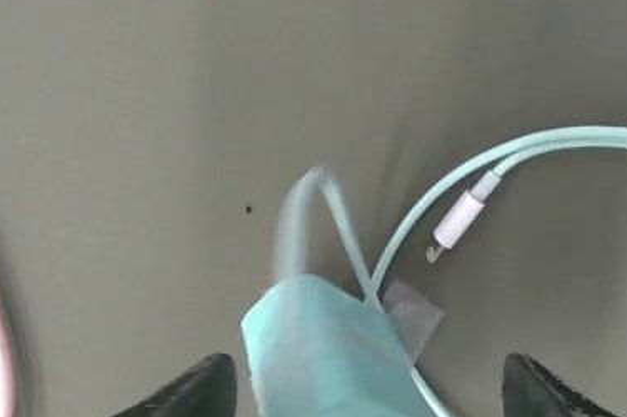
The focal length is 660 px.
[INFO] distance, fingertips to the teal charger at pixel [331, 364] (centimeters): 0.9
